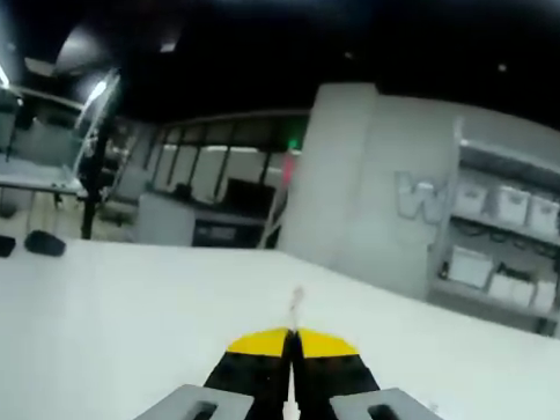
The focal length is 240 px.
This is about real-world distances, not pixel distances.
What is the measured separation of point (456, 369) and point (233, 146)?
432.6cm

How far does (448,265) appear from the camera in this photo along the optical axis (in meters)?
1.681

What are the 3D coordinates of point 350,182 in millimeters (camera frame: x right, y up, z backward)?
(716, 286, -2442)

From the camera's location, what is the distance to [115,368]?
164 millimetres

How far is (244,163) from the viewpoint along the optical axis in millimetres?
4023

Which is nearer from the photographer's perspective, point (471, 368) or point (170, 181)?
point (471, 368)

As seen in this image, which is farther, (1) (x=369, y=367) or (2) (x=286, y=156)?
(2) (x=286, y=156)

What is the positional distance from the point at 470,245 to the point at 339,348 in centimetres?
253.0

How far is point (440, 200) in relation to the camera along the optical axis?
208.3 cm

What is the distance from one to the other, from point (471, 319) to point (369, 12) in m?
2.414

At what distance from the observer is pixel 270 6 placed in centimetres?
166.4

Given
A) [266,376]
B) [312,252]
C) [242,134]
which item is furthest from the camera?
[242,134]

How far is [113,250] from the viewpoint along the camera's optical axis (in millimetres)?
468

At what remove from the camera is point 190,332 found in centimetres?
28.5

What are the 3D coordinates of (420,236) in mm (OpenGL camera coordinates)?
(1389, -257, -2144)

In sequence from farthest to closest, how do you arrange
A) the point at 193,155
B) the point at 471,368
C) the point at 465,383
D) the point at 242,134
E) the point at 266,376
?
the point at 193,155 > the point at 242,134 > the point at 471,368 > the point at 465,383 > the point at 266,376

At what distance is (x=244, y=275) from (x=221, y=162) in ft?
12.886

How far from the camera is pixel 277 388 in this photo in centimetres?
6.0

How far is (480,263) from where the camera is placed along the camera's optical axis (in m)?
1.491

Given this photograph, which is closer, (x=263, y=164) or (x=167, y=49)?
(x=167, y=49)

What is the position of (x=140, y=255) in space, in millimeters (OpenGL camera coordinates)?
(-331, -105, -509)

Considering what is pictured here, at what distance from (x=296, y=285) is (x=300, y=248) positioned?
1970 millimetres

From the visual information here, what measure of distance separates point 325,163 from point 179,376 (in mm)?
2550
